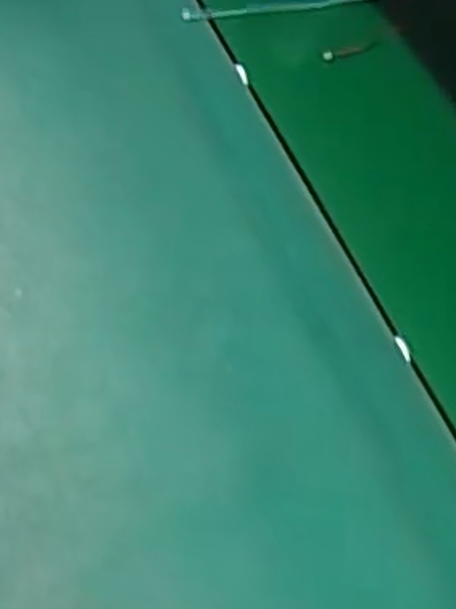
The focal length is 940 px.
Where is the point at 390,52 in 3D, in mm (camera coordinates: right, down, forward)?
(130, -201, 744)

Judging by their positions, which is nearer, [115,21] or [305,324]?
[305,324]

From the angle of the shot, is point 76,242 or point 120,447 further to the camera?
point 76,242

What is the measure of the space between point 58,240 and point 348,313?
187 millimetres

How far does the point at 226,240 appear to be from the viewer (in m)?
0.59

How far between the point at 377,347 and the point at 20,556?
9.21 inches

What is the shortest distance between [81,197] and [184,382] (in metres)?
0.15

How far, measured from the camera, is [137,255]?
1.930ft

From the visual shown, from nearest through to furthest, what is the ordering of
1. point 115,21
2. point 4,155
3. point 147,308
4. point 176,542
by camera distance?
point 176,542, point 147,308, point 4,155, point 115,21

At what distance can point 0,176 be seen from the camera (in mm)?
624

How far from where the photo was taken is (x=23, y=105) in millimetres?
662

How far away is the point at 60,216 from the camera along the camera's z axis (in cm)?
60.3

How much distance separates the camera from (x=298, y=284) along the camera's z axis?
1.906ft

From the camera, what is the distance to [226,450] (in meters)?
0.53

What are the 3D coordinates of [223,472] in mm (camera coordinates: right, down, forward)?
(-3, 92, 527)

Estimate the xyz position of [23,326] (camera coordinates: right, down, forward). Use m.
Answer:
(-0.121, 0.013, 0.556)

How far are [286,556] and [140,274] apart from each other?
7.33 inches

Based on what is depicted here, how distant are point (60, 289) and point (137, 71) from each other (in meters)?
0.20

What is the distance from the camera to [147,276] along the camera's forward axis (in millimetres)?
580

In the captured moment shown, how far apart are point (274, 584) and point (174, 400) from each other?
4.44 inches

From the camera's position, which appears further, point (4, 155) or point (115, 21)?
point (115, 21)

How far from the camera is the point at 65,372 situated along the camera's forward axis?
541mm

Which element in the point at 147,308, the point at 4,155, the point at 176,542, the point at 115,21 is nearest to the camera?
the point at 176,542
